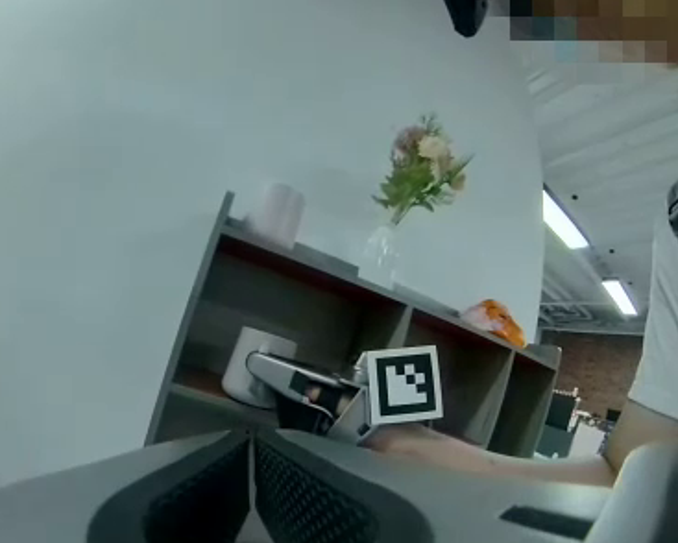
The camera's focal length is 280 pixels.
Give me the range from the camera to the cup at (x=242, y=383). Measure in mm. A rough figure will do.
297 millimetres
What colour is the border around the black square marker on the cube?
White
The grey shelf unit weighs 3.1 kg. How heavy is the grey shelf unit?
The grey shelf unit weighs 3.1 kg.
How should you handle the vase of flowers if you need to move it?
Grip the vase gently around its body and keep it upright so that it doesn't tip or break.
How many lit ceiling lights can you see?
There are two lit ceiling lights.
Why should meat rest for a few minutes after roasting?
Resting lets the juices settle back through the meat, so less runs out when it is cut.
